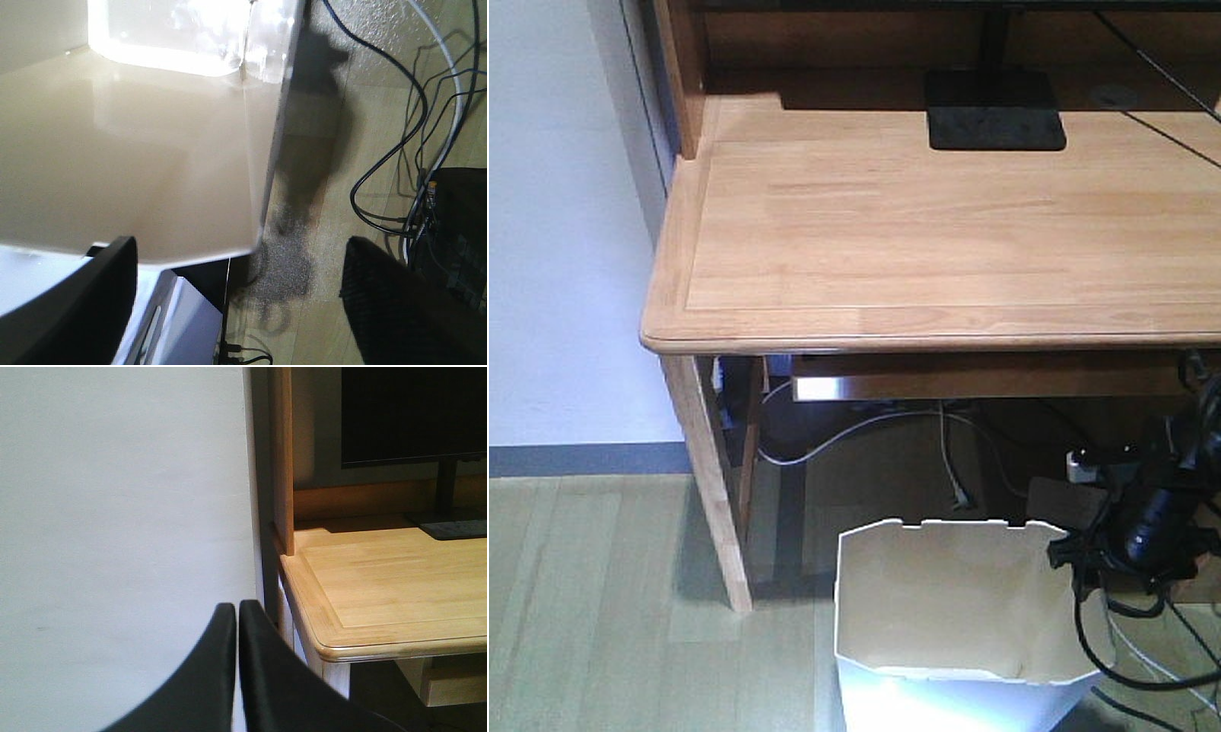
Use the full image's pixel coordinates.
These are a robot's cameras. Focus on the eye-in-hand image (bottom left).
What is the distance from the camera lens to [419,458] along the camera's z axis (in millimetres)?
776

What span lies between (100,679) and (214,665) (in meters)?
0.876

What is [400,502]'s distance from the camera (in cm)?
94.6

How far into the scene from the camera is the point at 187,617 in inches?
31.76

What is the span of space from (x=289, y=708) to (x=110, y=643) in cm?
83.5

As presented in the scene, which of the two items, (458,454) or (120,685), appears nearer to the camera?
(458,454)

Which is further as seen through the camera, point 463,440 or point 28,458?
point 463,440

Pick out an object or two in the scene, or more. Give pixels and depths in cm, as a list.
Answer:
- white wall (115, 519): 73.5 cm

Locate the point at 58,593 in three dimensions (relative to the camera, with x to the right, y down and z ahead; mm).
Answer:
(-366, 124, 783)

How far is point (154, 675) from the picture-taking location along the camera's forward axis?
0.849 meters

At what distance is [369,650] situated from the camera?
1.512 ft

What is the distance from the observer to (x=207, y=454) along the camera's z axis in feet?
2.282

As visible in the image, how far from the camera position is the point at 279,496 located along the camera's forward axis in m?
0.803

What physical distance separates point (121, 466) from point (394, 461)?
1.765 ft

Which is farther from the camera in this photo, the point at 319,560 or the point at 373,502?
the point at 373,502

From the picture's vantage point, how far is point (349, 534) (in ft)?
2.758

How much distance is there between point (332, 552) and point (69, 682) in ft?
2.105

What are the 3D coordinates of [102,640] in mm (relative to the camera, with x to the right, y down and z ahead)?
(-288, 233, 820)
